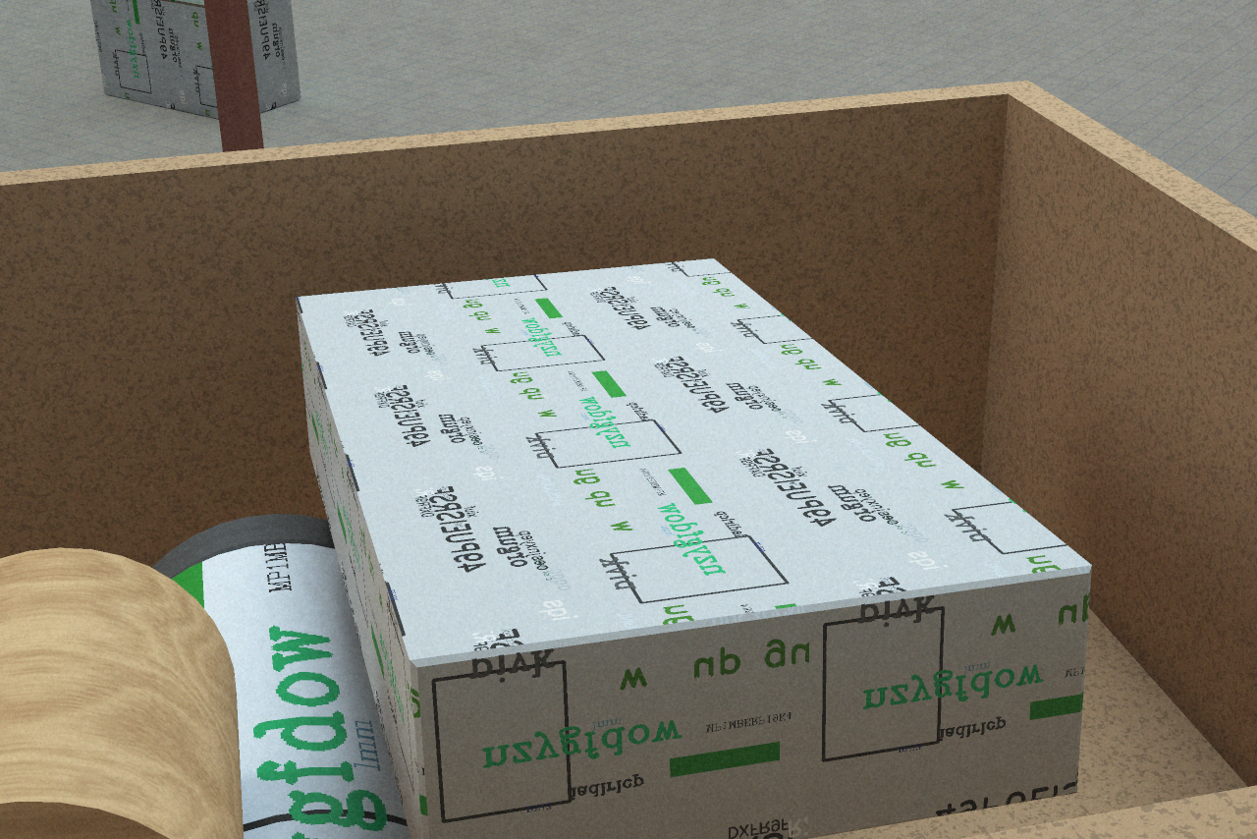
(1) Tell me the distance from the viewpoint to the spot at pixel (1057, 580). [meters] Number only.
Solution: 0.257
(2) Tell me the distance from the viewpoint to the box near (674, 569). [meters] Number only.
Solution: 0.262
(3) Tell me the distance from the viewpoint to the spot at pixel (64, 208). [meters] Number only.
Solution: 0.430
